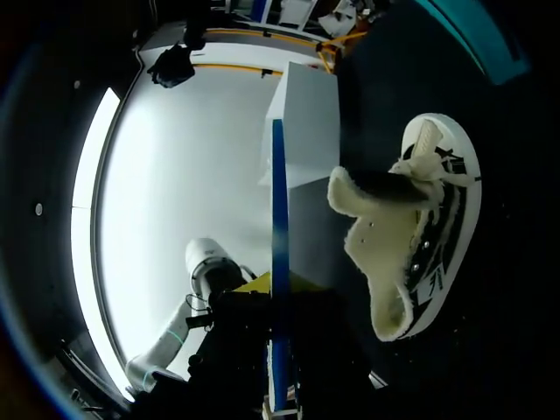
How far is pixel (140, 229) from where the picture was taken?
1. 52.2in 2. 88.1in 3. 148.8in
1
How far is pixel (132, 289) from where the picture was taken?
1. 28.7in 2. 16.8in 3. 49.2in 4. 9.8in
3
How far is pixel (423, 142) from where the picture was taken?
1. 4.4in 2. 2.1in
1
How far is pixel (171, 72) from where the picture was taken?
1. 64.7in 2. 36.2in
2
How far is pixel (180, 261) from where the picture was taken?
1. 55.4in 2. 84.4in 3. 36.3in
1
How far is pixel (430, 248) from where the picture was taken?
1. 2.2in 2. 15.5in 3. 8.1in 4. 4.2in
4
